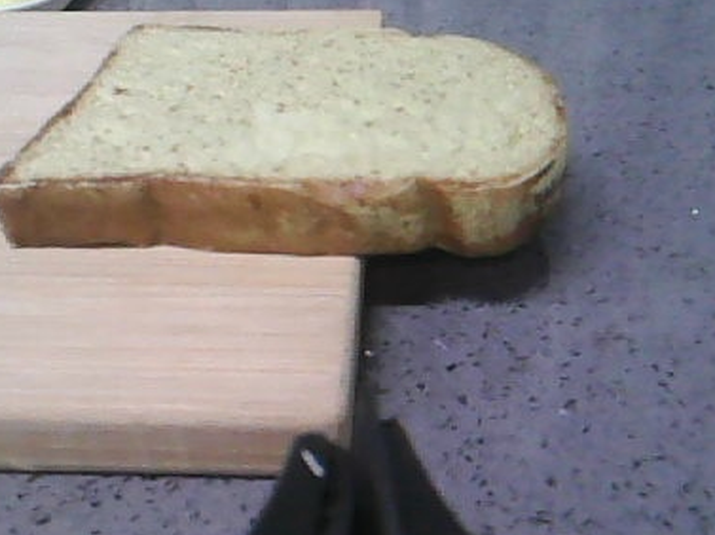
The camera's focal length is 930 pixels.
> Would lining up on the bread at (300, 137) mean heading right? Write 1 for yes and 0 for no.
0
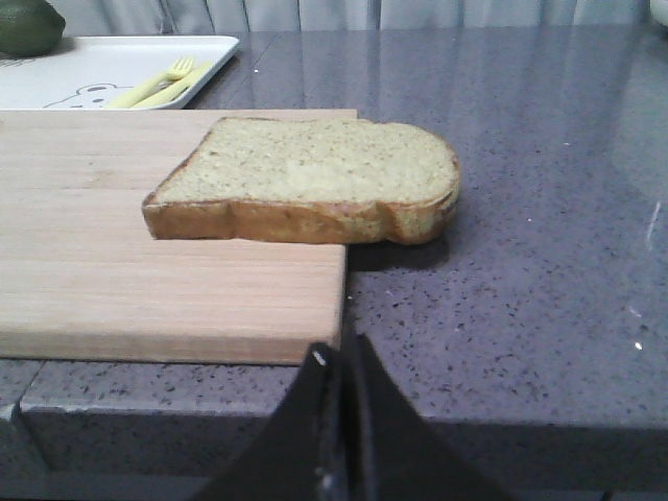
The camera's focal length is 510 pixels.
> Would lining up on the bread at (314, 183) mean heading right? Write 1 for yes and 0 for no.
0
